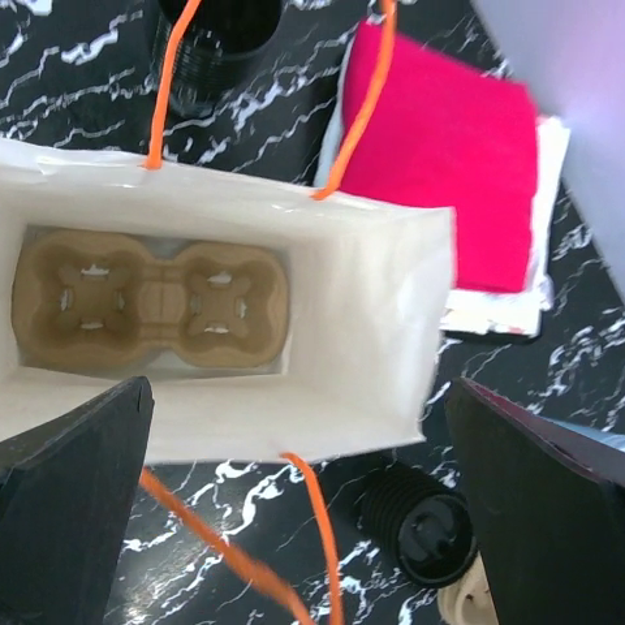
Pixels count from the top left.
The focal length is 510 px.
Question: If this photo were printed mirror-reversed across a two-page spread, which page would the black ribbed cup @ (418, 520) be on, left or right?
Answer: left

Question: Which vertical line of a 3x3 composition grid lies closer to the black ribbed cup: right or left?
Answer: right

